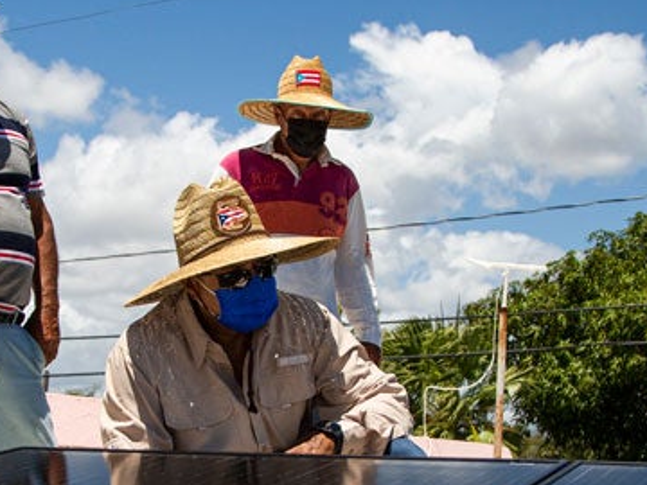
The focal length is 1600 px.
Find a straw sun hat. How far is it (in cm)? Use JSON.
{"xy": [223, 238], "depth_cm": 313.7}
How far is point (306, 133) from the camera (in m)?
4.296
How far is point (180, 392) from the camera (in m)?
3.186
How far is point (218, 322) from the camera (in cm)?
319.2
